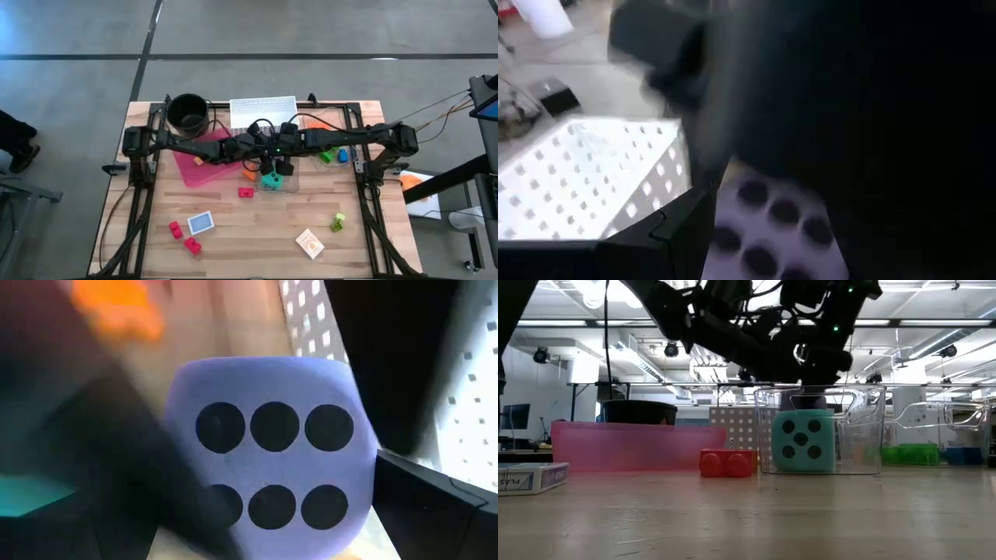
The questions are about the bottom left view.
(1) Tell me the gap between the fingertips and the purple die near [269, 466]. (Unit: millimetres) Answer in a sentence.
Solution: The gap between the jaw tips and the purple die near [269, 466] is about 17 mm.
